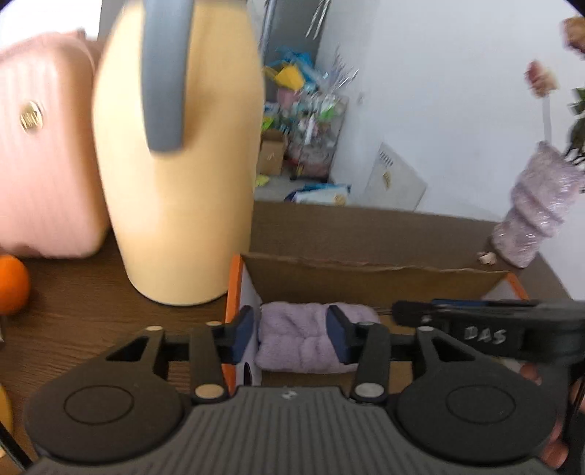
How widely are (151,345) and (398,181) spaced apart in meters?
1.26

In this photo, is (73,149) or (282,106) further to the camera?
(282,106)

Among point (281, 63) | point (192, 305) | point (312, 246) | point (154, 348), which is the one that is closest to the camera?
point (154, 348)

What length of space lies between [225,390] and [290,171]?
81.45 inches

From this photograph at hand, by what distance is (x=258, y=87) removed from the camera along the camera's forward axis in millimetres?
181

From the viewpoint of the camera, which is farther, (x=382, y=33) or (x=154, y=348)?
(x=382, y=33)

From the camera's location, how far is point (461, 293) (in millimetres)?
291

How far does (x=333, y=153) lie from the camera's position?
1915mm

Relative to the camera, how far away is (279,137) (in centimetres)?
200.5

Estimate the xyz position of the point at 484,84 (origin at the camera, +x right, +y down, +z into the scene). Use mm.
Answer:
(660, -542, 635)

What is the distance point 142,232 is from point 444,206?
1.00 m

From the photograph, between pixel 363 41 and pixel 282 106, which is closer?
pixel 363 41

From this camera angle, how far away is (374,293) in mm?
267

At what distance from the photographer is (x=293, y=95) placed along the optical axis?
203.4 cm

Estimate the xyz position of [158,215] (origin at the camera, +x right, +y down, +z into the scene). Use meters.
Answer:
(-0.097, -0.021, 0.182)

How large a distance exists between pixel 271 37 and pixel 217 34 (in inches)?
107.04

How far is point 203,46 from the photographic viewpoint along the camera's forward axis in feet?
0.39

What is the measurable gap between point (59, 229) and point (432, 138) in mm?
1175

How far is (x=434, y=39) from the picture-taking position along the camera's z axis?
0.81m

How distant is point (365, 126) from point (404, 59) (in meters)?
0.49

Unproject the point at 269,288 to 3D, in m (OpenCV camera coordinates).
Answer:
(-0.020, 0.040, 0.245)

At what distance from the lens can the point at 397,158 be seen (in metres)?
1.17

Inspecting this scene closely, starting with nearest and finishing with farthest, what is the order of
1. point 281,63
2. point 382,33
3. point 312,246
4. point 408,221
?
point 312,246
point 408,221
point 382,33
point 281,63
